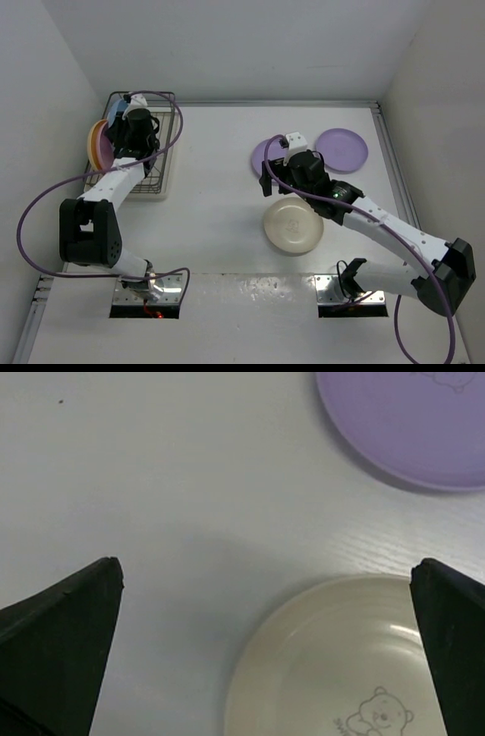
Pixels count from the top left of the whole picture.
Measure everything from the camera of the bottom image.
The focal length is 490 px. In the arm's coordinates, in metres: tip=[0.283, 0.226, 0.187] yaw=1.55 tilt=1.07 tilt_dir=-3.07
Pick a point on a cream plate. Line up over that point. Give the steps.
Cream plate: at (351, 690)
Spot straight below the gripper: (313, 586)
Error right in the picture ≈ 0.023 m
Error up in the picture ≈ -0.070 m
Picture right, in the arm's axes = (cos(yaw), sin(yaw)) = (cos(1.55), sin(1.55)) = (0.021, 1.000)
Picture up, in the arm's axes = (-sin(yaw), cos(yaw)) = (-1.000, 0.021)
Move = error right × picture right + error up × picture up = 0.023 × (0.021, 1.000) + (-0.070) × (-1.000, 0.021) = (0.070, 0.022) m
Goal = tip + move = (0.283, 0.226) + (0.070, 0.022) = (0.353, 0.248) m
Distance to move = √(0.070² + 0.022²) = 0.073 m
Lined up already (within 0.02 m)? 0.073 ≥ 0.02, so no
